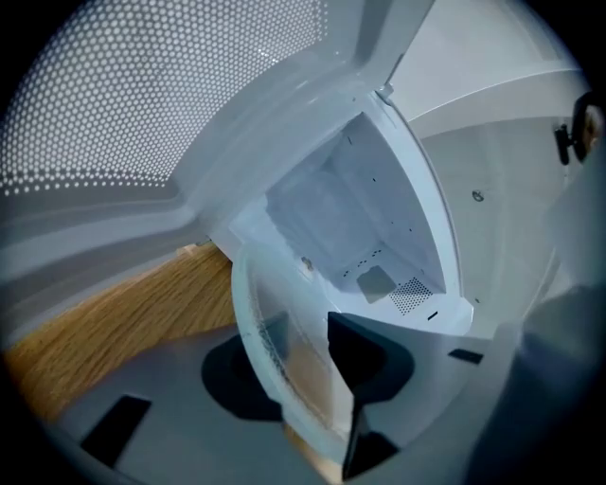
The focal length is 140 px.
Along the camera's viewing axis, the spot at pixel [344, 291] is three hundred fifty-three millimetres out.
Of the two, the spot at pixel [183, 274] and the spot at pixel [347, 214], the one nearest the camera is the spot at pixel [183, 274].
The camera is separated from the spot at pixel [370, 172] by two hundred seven millimetres.
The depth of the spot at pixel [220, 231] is one hundred thirty-eight millimetres.
